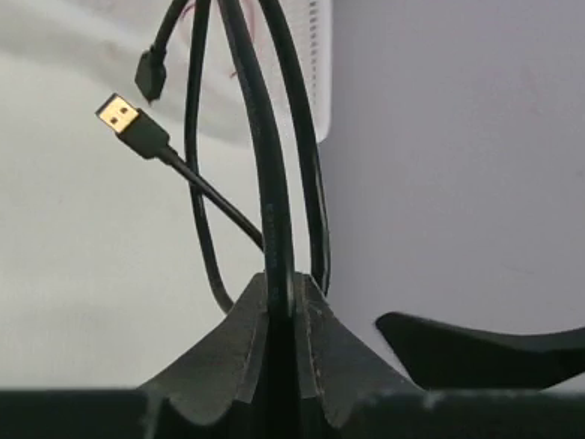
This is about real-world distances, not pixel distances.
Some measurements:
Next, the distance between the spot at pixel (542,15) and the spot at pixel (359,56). Just about 26.2 centimetres.
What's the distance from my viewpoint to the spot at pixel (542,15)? That's 77.1 centimetres.
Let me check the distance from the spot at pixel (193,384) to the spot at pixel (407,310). Looks like 76.4 centimetres.
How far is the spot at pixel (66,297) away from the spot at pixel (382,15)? I get 64.8 centimetres.
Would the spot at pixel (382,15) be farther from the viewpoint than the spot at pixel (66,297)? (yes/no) yes
